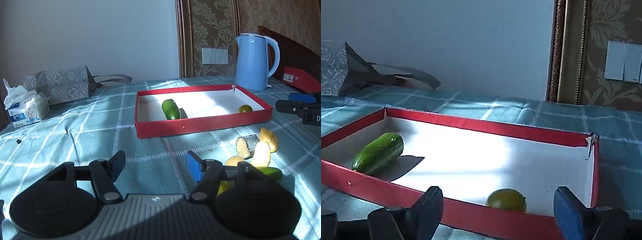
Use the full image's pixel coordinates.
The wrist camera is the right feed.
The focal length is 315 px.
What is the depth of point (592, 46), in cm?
69.1
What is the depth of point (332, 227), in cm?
7.7
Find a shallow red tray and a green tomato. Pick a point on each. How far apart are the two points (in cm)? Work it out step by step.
Shallow red tray: at (463, 214), depth: about 25.2 cm
Green tomato: at (507, 200), depth: about 26.2 cm
Gap across the image: about 3.8 cm
Depth gap = 26.2 - 25.2 = 1.0 cm
Total distance = sqrt(gap across the image^2 + depth gap^2) = sqrt(3.8^2 + 1.0^2) = 3.9 cm
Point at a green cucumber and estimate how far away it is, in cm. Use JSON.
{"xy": [378, 152], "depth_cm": 33.0}
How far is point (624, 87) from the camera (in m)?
0.702
